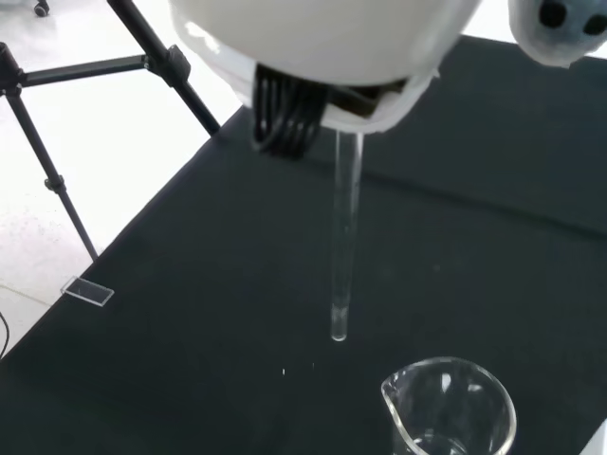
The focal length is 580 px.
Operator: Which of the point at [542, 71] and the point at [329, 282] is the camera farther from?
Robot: the point at [542, 71]
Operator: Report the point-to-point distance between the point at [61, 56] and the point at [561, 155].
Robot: 2203 mm
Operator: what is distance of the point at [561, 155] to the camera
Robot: 629 mm
